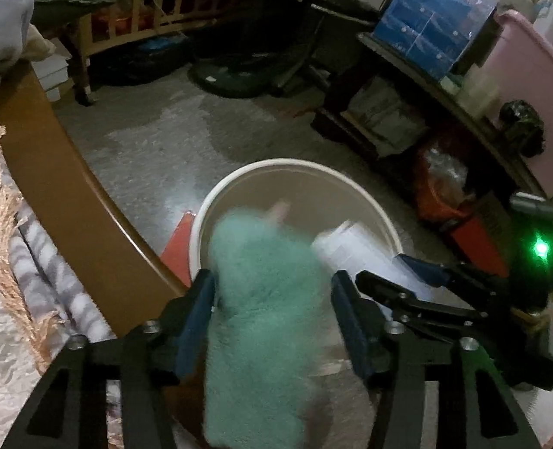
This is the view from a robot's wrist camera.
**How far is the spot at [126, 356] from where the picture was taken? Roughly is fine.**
62 mm

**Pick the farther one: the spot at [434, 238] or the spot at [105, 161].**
the spot at [434, 238]

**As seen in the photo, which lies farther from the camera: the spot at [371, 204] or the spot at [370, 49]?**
the spot at [370, 49]

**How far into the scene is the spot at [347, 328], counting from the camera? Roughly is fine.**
93 mm

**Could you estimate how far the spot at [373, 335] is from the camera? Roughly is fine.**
76 mm

